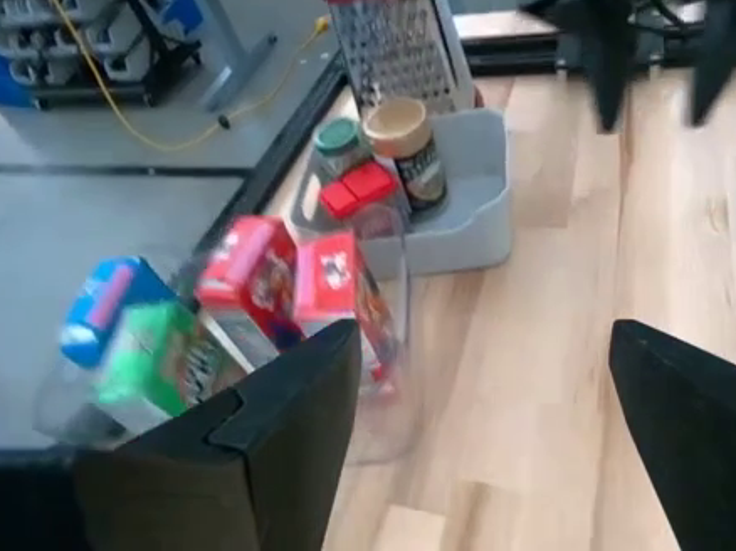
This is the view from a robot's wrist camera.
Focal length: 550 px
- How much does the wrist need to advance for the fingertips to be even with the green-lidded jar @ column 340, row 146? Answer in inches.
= 15.7
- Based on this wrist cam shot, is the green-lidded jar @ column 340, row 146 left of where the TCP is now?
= Yes.
